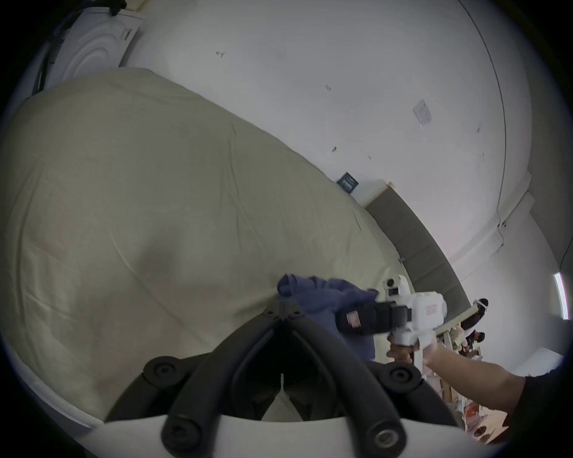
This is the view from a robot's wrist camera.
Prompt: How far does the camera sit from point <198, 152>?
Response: I'd say 32.5 centimeters.

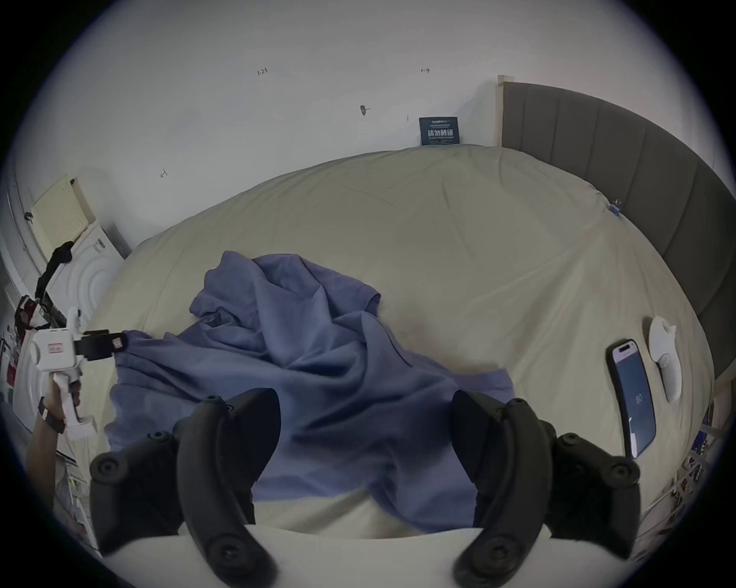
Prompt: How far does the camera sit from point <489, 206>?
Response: I'd say 34.4 centimeters.

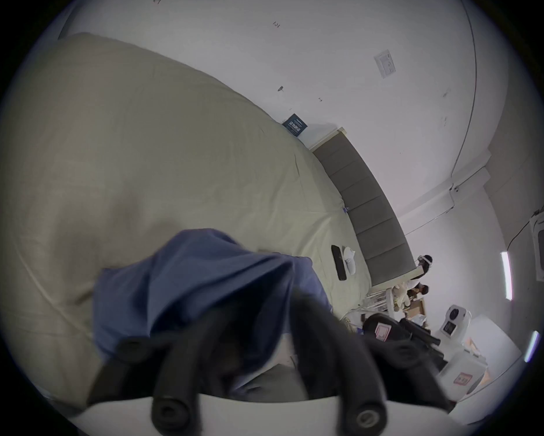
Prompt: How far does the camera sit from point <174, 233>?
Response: I'd say 21.3 centimeters.

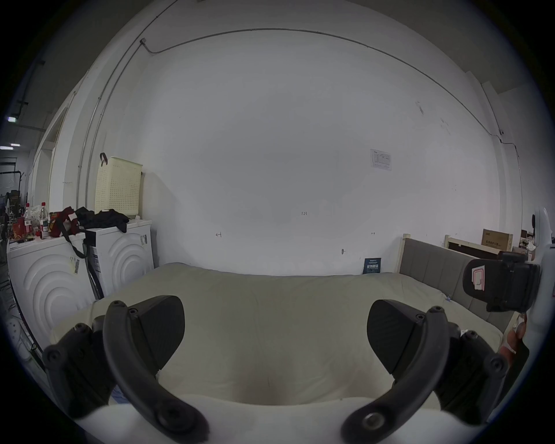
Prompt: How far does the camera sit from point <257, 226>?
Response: I'd say 120.7 centimeters.

